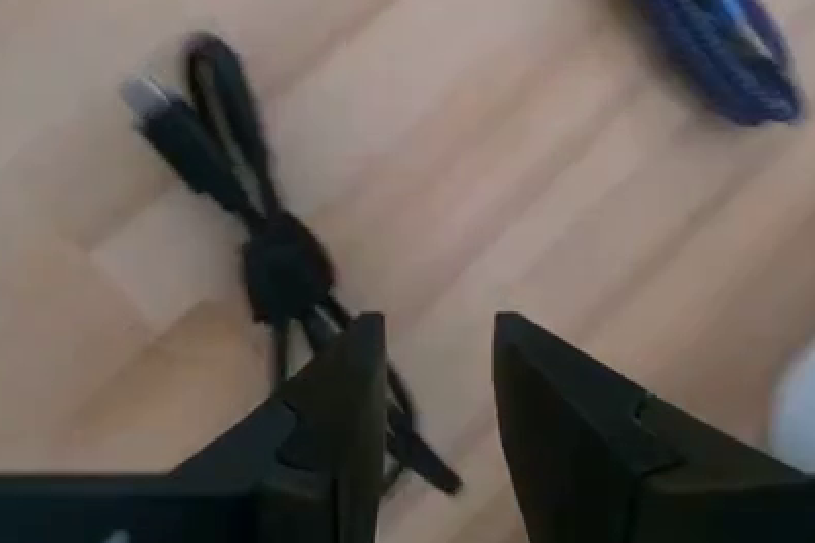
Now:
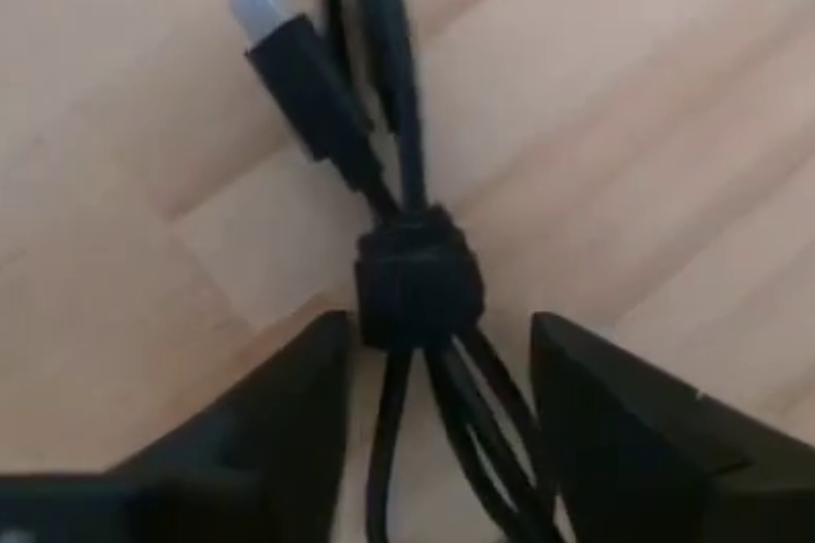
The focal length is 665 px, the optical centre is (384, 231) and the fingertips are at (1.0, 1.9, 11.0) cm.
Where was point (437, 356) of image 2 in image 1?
[306, 322]
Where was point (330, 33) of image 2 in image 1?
[196, 106]
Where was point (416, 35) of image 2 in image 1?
[259, 101]
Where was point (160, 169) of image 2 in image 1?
[73, 214]
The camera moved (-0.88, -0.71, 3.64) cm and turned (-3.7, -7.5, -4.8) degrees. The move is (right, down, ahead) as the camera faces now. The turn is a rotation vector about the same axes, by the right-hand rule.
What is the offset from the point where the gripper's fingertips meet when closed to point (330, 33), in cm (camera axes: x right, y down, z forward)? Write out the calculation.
Same point in image 1: (196, 106)
Lens distortion: small
Corrected for the turn = (196, 106) rotated by (3.7, 7.5, 4.8) degrees = (298, 53)
Parallax in x = 298 - 330 = -32 px
Pixels from centre = 298 - 384 = -86 px
Depth = (focal length * move right - pixels from centre * move ahead) / parallax = (665 * (-0.88) - (-86) * 3.64) / (-32) = (-585.2 - (-313.04)) / (-32) = -272.16 / (-32) = 8.5 cm
Right of the camera = (x - centre x) * depth / focal length = (330 - 384) * 8.5 / 665 = -0.7 cm
Down from the camera = (y - centre y) * depth / focal length = (33 - 231) * 8.5 / 665 = -2.5 cm
Offset = (right, down, depth) - fingertips = (-0.7, -2.5, 8.5) - (1.0, 1.9, 11.0) = (-1.7, -4.4, -2.5) cm
Between the fingers? no
